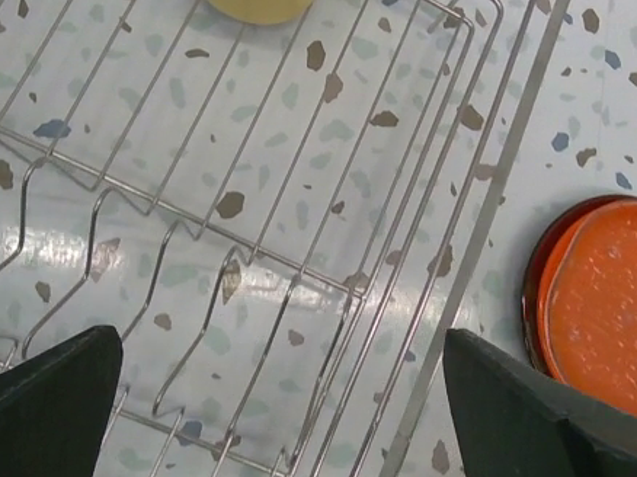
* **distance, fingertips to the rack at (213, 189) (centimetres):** 20.8
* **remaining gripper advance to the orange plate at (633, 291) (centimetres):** 14.8
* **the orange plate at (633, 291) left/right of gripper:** right
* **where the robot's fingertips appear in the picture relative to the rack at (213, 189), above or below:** below
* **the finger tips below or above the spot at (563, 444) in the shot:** above
